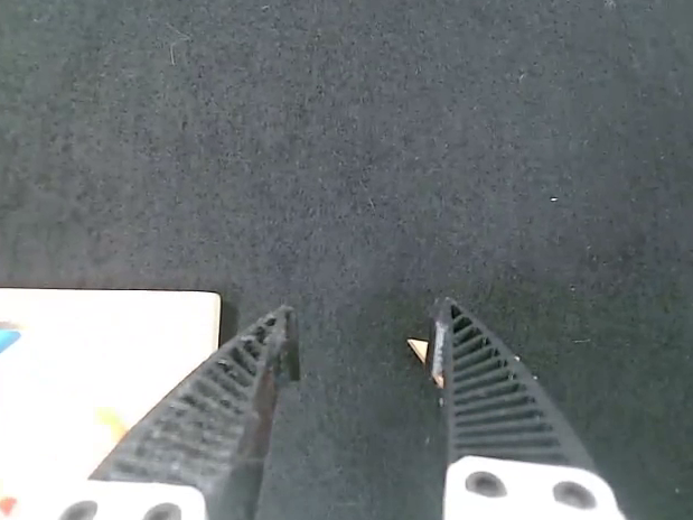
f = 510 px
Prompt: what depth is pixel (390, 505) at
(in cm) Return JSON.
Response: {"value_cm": 15.9}

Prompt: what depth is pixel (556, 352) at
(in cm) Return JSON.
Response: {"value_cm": 16.9}

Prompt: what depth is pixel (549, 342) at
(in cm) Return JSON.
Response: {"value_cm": 17.0}

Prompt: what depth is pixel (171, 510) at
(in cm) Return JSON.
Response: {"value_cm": 7.4}

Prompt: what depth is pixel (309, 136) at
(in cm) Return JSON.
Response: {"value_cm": 18.2}

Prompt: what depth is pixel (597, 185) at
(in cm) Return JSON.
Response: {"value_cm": 18.1}

